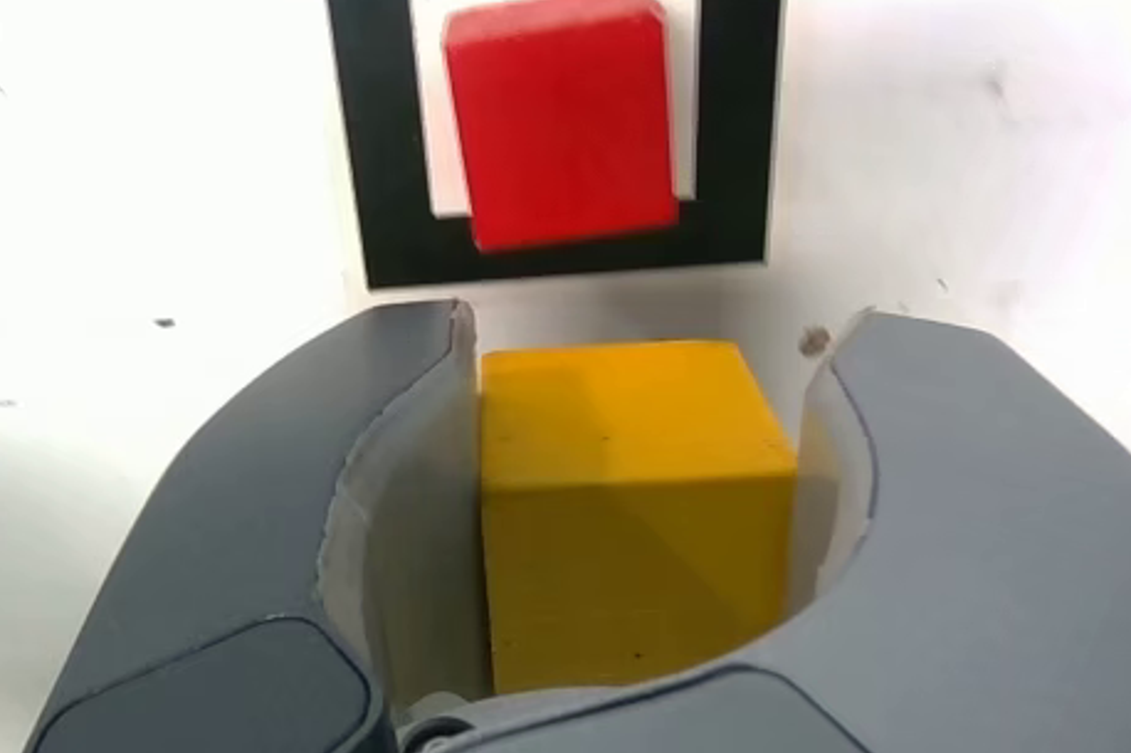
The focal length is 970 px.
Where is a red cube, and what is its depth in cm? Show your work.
Pixel: (561, 75)
Opposite edges: (459, 133), (664, 102)
Apparent size = √((664 - 459)² + (133 - 102)²) = 207 px
Actual size ≈ 3.8 cm
Distance = focal length · actual size / apparent size = 970 · 3.8 / 207 = 17.8 cm
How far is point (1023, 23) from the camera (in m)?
0.206
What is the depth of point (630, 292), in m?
0.238
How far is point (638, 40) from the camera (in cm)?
17.1
